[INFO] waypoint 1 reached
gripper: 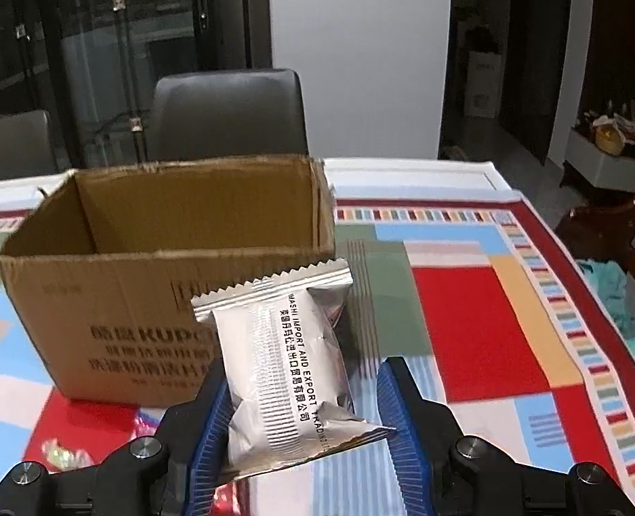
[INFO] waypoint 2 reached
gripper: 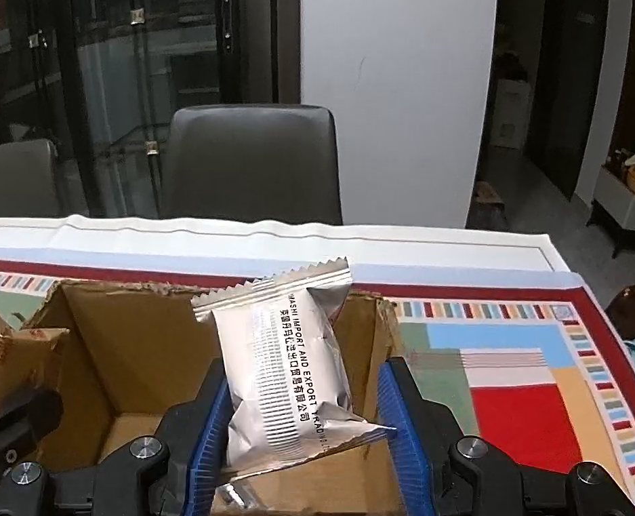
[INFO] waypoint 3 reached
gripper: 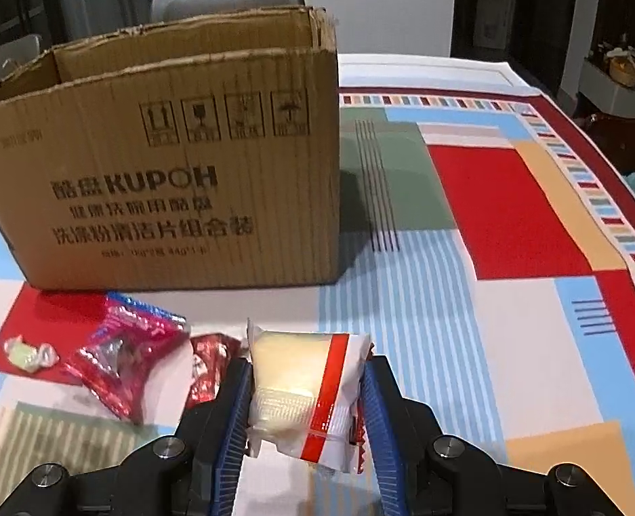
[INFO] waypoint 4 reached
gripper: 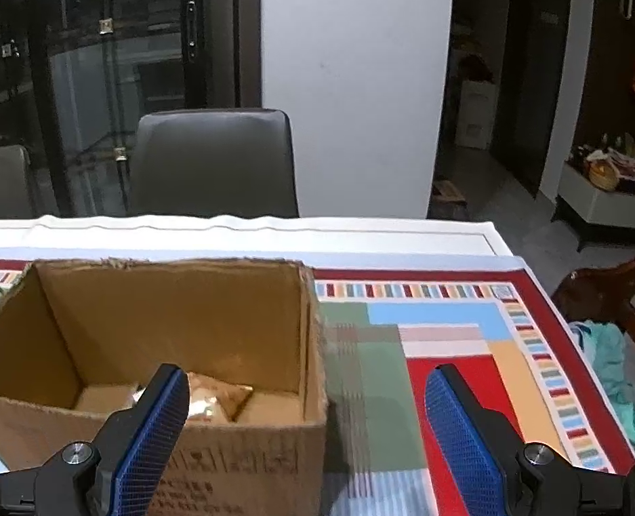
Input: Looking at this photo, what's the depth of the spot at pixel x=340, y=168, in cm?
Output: 139.2 cm
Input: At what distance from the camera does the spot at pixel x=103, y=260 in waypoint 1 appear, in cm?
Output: 21.9 cm
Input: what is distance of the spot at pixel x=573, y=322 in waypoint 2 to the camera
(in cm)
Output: 44.1 cm
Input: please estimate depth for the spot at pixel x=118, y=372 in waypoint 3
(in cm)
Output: 20.2 cm
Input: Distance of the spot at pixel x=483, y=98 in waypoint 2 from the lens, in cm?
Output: 117.6 cm
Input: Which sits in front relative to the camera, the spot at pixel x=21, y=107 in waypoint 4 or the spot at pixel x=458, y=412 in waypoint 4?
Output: The spot at pixel x=458, y=412 in waypoint 4
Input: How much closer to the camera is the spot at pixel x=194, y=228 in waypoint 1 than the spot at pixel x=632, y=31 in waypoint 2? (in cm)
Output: 114.0 cm
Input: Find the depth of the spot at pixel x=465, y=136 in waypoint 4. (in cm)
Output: 324.9 cm
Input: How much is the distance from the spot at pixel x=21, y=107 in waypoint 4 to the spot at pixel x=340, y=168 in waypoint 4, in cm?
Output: 138.0 cm
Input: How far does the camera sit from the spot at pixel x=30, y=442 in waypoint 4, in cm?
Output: 18.6 cm
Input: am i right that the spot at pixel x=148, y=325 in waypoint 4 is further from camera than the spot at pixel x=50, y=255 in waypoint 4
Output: No
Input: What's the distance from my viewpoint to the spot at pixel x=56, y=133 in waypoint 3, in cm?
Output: 18.1 cm
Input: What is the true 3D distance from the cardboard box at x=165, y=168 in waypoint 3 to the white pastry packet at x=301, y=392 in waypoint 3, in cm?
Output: 14.4 cm
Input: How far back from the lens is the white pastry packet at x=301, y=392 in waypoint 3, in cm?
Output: 10.7 cm
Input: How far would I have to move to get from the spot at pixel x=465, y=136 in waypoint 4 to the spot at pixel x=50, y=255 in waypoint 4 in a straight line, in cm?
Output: 331.7 cm
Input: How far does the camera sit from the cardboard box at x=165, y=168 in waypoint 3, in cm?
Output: 20.1 cm
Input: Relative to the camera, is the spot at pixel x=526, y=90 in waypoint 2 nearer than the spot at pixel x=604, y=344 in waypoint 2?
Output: No
